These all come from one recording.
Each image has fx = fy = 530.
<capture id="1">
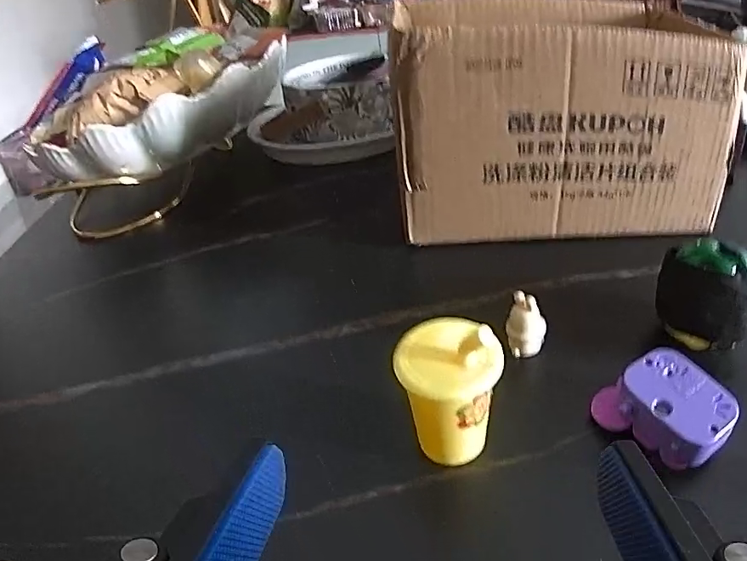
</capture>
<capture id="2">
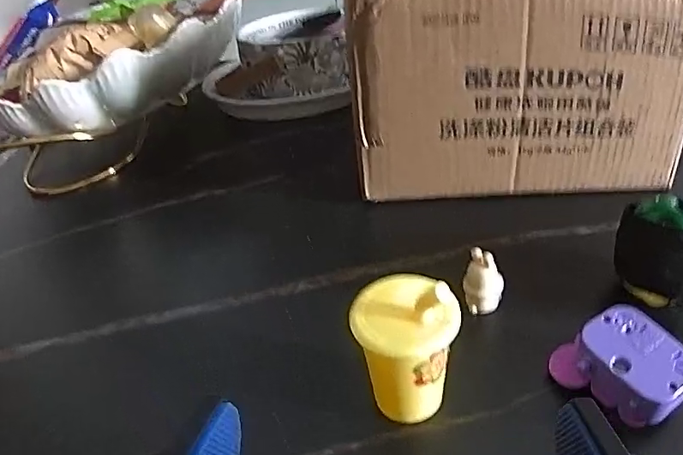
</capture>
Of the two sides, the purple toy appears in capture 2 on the right.
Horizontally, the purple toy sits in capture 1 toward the right.
